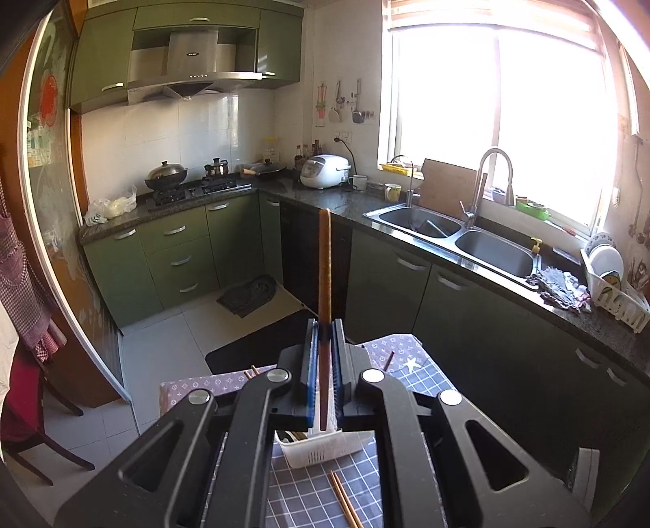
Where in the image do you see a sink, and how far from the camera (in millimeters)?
(467, 240), 997 millimeters

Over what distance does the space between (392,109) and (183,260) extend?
172.2cm

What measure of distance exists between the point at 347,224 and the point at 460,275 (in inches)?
21.55

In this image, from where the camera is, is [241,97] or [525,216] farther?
[241,97]

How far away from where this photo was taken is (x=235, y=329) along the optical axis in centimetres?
155.5

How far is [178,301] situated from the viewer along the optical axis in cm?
158.9

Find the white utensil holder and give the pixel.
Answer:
(321,447)

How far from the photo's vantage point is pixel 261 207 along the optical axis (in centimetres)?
171.3

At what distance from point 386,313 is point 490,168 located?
0.955 metres

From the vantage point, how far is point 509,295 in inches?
24.56

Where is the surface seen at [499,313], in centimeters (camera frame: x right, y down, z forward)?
(58.7, 15.8, 67.1)

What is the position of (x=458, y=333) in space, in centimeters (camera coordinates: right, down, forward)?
(51.5, 25.5, 82.4)

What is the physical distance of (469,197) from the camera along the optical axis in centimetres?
106.7

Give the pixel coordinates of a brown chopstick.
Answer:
[324,264]

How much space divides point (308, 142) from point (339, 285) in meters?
1.230

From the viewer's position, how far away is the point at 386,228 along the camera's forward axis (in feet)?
3.270

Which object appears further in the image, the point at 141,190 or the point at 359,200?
the point at 141,190

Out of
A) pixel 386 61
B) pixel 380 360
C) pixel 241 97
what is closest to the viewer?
pixel 380 360

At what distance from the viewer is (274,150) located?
204.7 cm

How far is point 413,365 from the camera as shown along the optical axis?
50.7cm
